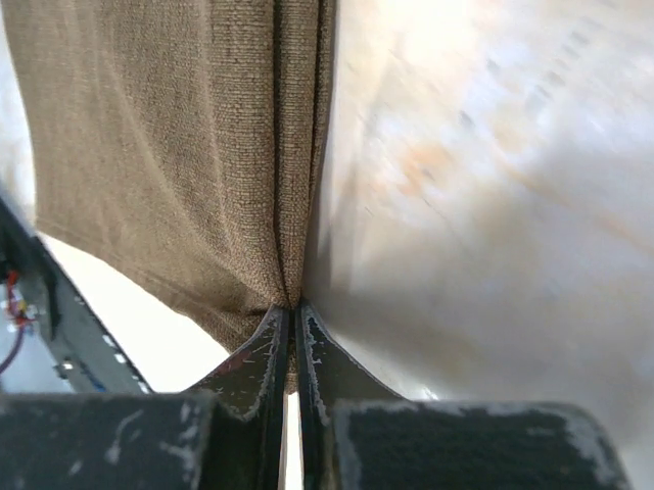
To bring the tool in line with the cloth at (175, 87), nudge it left.
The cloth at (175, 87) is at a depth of 0.158 meters.
